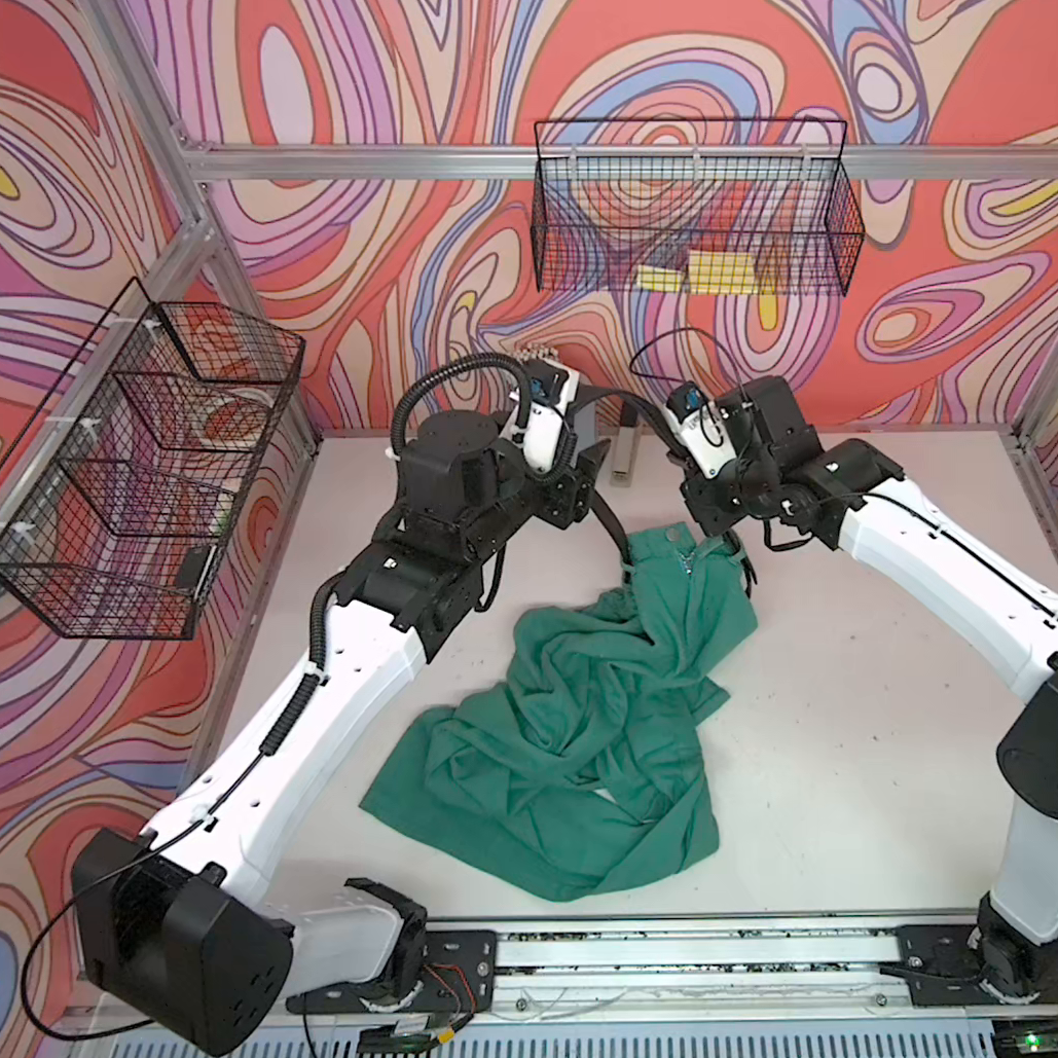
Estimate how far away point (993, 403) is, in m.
1.25
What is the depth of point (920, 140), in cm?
92.9
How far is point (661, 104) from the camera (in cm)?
89.5
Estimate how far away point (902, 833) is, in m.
0.87
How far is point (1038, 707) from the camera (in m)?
0.48
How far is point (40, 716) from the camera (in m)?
0.71
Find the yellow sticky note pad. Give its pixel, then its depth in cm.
(705, 281), 85.4 cm
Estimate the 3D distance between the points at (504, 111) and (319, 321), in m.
0.42
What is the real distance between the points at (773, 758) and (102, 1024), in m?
0.72
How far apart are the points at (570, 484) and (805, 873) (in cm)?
51.2
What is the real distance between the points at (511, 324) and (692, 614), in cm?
52.7
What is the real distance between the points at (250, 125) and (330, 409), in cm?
44.9
